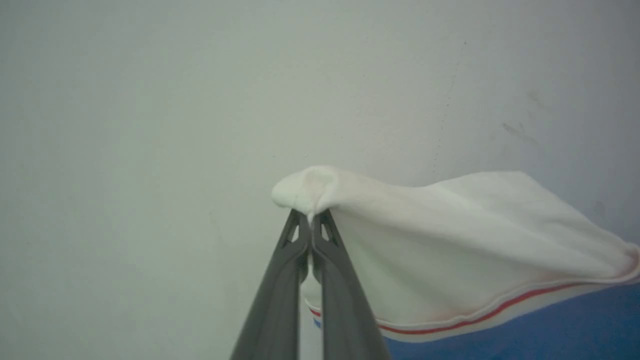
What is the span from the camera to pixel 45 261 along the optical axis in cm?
25.7

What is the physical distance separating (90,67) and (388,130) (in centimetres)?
31.6

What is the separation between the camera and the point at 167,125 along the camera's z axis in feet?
0.83

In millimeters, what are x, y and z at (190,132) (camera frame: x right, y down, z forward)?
(-138, -43, 263)

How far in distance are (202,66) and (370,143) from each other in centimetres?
18.7

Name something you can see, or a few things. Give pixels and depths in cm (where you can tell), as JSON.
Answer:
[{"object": "pale wall", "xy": [150, 100]}, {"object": "white sleeve", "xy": [450, 240], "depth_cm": 12.5}]

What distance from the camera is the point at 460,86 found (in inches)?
9.80

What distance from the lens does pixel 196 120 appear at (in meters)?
0.26

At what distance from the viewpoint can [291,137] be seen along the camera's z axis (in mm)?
271

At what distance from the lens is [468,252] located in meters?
0.13

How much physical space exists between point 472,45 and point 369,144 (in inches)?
5.65

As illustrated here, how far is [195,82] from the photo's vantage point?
24.8 cm

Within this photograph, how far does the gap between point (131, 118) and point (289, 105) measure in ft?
0.54

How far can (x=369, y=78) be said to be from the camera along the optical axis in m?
0.26

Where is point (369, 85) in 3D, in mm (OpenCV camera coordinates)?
(53, -91, 258)
